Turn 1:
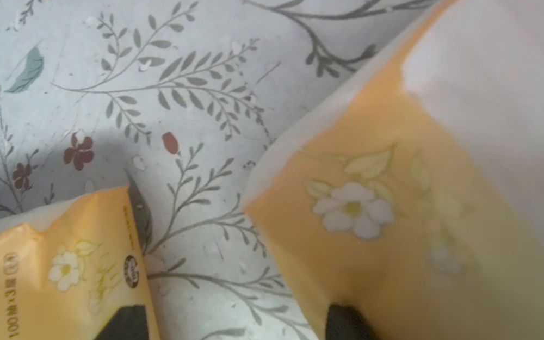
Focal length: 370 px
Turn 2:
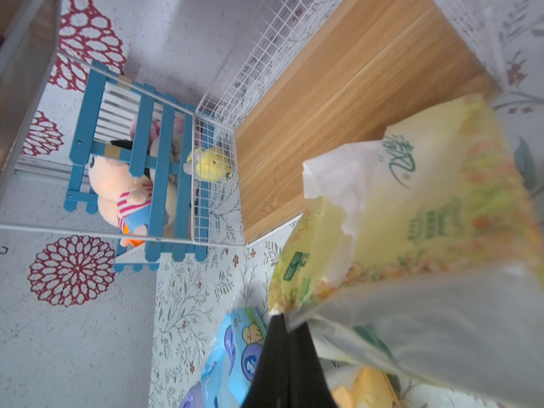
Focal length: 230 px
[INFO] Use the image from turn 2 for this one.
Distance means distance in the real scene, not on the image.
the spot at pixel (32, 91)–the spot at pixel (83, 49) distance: 29.5 cm
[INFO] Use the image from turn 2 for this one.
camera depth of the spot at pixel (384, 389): 15.3 cm
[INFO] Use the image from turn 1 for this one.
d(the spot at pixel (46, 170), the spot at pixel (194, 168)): 7.9 cm
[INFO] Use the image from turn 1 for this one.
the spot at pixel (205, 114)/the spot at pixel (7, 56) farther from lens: the spot at pixel (7, 56)
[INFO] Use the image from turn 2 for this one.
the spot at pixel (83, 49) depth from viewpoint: 43.3 cm
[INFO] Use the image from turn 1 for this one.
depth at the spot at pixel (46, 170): 16.8 cm
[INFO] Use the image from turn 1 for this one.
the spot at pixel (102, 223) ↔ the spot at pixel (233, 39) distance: 8.4 cm
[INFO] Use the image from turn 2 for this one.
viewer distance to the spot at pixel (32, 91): 22.2 cm
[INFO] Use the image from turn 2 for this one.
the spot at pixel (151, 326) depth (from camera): 69.0 cm
